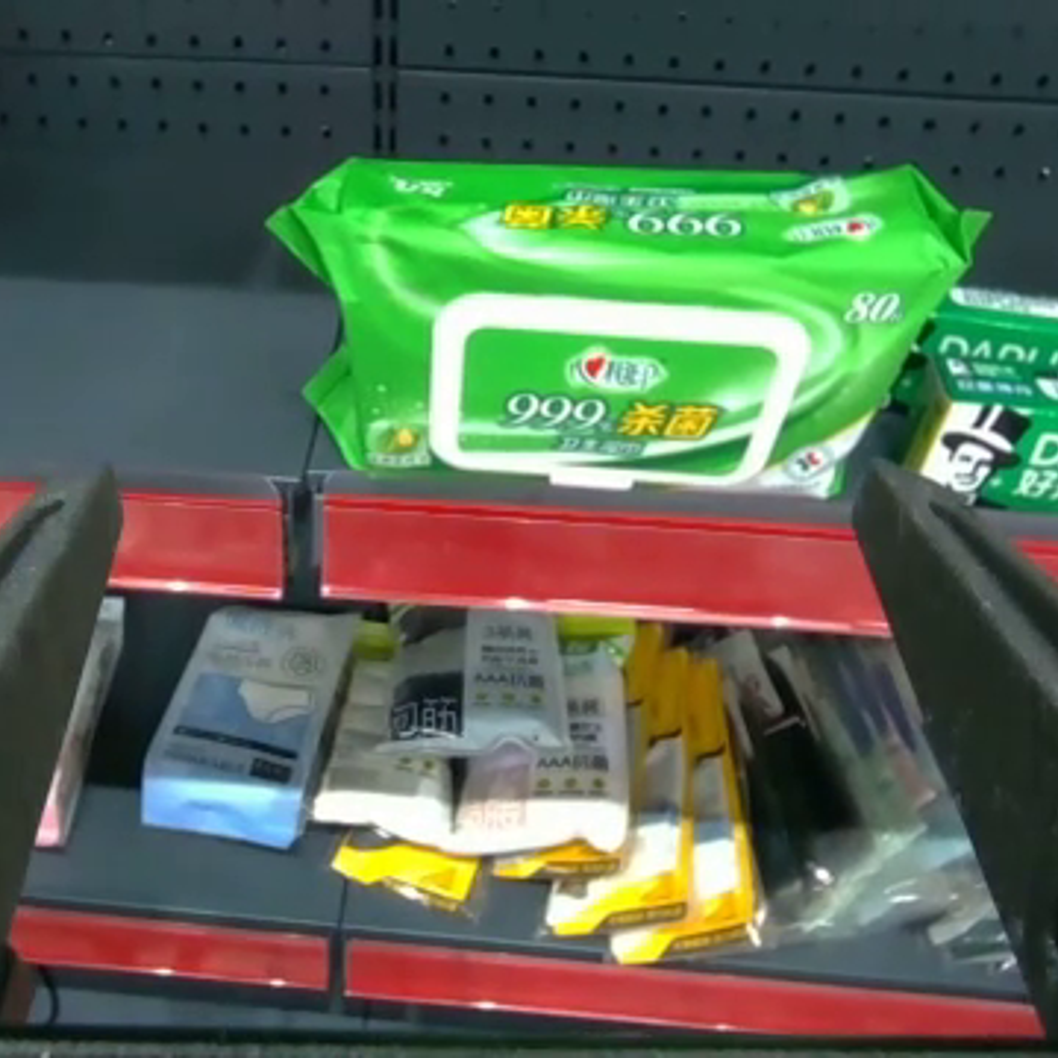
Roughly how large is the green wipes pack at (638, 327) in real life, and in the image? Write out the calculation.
Actual size ≈ 17.8 cm
Edges: (341, 324), (917, 331)
Apparent size = sqrt((917 - 341)^2 + (331 - 324)^2) = 576 px
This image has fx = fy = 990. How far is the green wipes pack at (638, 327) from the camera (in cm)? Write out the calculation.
Distance = focal length * actual size / apparent size = 990 * 17.8 / 576 = 30.6 cm
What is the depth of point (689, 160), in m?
0.57
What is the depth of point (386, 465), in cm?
35.9
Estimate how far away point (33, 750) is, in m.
0.10
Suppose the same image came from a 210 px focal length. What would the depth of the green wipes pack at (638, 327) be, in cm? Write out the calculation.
Distance = focal length * actual size / apparent size = 210 * 17.8 / 576 = 6.5 cm
